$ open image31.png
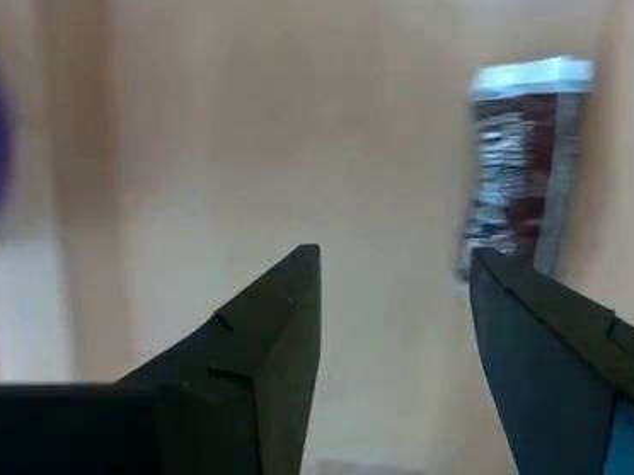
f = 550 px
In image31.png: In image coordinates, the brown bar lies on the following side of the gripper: right.
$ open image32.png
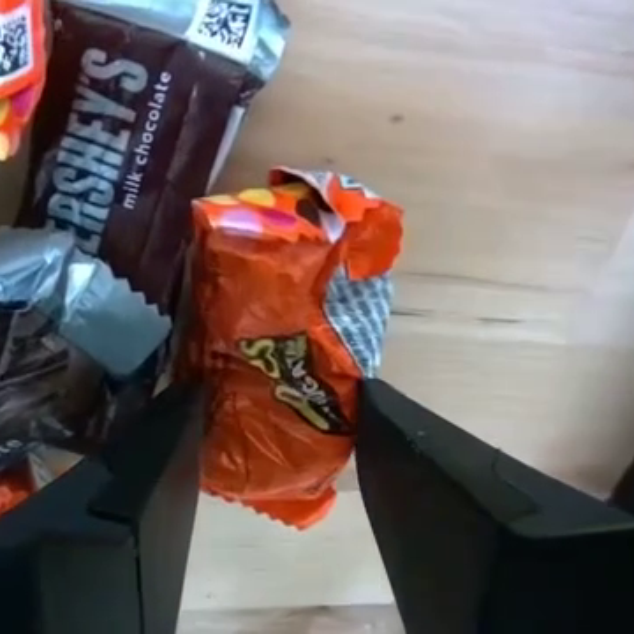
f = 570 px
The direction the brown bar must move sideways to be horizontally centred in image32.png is right.
